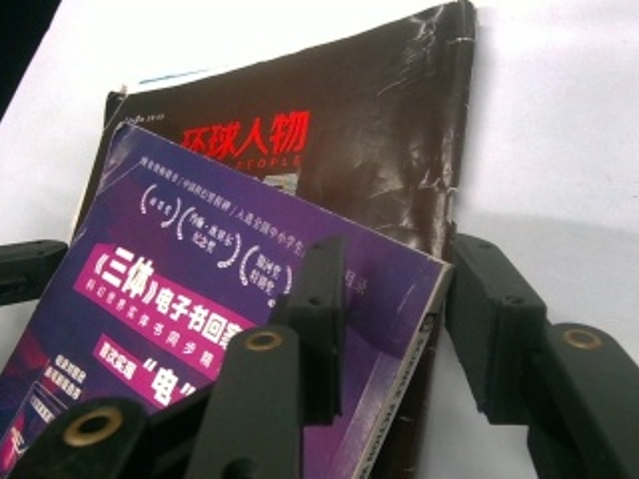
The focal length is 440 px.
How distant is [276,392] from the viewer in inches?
2.30

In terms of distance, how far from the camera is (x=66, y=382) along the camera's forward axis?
0.607 feet

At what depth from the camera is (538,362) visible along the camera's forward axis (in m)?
0.066

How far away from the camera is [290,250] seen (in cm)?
13.4

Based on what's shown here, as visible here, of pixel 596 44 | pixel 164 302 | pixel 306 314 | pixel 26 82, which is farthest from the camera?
pixel 26 82

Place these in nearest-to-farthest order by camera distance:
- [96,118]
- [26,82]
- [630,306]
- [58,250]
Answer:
[630,306] < [58,250] < [96,118] < [26,82]

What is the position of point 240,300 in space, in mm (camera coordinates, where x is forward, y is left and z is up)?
(141, 25, -19)

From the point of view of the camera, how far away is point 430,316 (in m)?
0.093

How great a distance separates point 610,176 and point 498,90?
0.156 feet

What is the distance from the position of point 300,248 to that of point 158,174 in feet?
0.314

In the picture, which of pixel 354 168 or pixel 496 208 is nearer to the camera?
pixel 496 208

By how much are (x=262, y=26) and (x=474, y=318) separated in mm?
201

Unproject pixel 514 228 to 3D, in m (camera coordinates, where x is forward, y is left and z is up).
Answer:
(0.126, -0.059, 0.003)

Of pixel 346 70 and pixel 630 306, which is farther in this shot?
pixel 346 70

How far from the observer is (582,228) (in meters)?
0.115

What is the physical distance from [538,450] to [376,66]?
5.47 inches

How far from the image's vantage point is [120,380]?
169 millimetres

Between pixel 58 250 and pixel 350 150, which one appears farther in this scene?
pixel 58 250

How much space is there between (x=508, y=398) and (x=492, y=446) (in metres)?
0.048

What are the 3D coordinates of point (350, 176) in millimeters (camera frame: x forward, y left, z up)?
(155, -11, 22)

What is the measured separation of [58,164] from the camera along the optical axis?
0.298 metres

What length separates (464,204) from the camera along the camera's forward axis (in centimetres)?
13.7

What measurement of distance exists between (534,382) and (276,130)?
146 millimetres
